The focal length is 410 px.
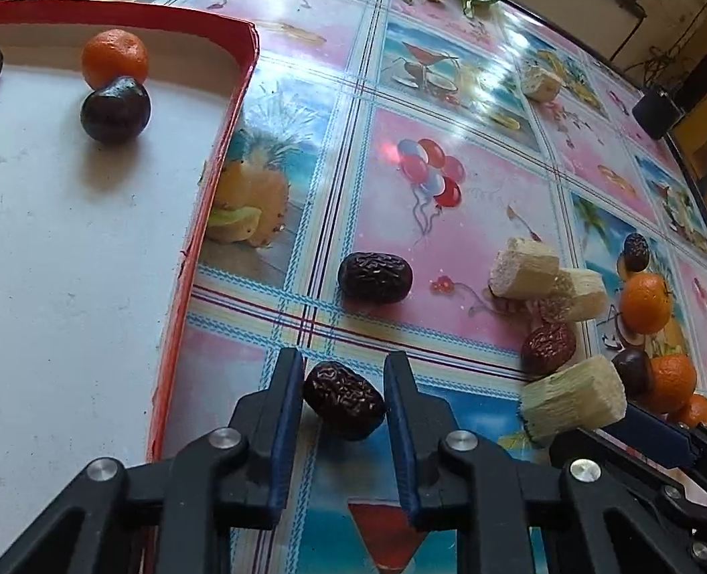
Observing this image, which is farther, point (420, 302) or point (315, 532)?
point (420, 302)

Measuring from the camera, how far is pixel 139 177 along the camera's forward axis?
14.2cm

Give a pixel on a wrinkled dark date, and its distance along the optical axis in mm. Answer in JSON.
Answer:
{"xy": [345, 399], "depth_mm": 115}

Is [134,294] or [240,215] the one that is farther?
[240,215]

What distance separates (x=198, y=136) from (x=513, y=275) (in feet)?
0.480

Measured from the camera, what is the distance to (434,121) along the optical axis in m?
0.225

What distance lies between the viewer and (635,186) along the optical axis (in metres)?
0.304

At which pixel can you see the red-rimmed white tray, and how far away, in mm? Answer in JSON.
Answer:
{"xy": [209, 178], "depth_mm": 140}

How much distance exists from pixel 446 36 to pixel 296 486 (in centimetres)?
34.9

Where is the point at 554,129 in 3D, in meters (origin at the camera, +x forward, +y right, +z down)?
(0.287, 0.164, -0.124)

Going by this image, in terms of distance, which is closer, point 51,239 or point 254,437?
point 254,437

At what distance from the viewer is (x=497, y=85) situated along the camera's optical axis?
0.944 ft

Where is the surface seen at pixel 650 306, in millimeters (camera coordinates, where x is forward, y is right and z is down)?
(188, 166, 14)

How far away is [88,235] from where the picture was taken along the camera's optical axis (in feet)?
0.407

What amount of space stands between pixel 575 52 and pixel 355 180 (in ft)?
1.588

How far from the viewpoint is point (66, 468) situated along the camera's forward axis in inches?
3.57

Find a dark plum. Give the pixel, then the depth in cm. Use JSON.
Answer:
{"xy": [115, 108], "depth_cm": 12.6}

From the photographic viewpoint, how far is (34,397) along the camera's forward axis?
95 millimetres

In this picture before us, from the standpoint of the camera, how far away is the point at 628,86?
46.5cm

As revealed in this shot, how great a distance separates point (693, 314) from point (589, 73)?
1.132 ft
